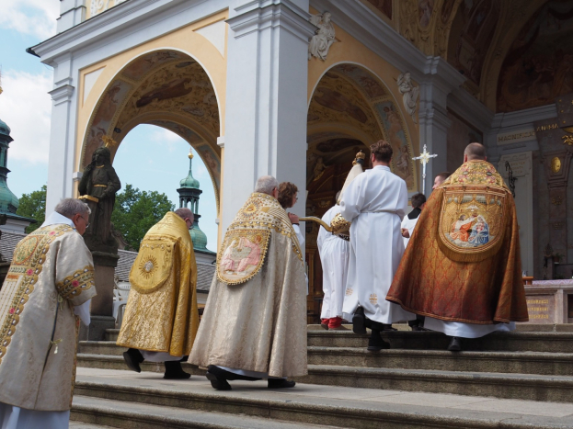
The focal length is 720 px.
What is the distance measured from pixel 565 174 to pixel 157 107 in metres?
10.3

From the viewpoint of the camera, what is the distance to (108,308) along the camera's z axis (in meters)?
9.92

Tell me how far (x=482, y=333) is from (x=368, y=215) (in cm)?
152

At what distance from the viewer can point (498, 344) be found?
5.90m

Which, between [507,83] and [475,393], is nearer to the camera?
[475,393]

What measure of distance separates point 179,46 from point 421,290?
9.51 metres

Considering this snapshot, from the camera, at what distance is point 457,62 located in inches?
716

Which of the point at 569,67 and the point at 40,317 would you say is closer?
the point at 40,317

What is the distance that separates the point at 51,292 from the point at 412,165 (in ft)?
41.6

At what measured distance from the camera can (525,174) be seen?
60.8ft

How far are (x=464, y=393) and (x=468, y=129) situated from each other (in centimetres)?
1461

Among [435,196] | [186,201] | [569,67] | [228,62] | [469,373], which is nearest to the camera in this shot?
[469,373]

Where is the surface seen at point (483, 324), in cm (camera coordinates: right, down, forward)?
(157, 88, 577)

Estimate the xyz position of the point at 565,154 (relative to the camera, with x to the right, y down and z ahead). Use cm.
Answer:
(693, -149, 1804)

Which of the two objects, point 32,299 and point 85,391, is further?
point 85,391

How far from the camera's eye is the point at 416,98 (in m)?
16.4

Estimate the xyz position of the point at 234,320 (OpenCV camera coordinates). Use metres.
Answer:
(-0.39, 0.80, 5.48)

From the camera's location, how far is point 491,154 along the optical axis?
19491 millimetres

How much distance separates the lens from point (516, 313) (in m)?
5.80

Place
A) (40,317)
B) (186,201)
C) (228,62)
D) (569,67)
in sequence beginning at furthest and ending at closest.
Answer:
(186,201), (569,67), (228,62), (40,317)

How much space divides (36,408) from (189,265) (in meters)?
2.94

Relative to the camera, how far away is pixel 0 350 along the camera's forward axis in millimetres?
4211

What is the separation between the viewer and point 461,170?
641cm
